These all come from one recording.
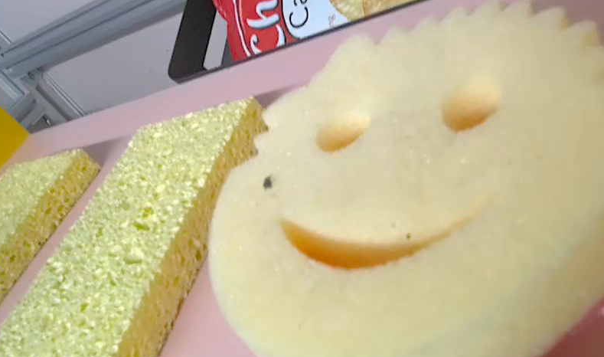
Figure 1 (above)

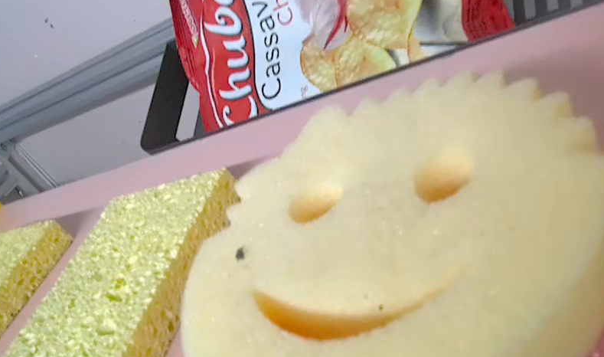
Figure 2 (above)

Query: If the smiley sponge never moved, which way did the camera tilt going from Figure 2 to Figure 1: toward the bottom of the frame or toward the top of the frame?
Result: toward the bottom of the frame
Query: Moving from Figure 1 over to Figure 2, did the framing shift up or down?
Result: up
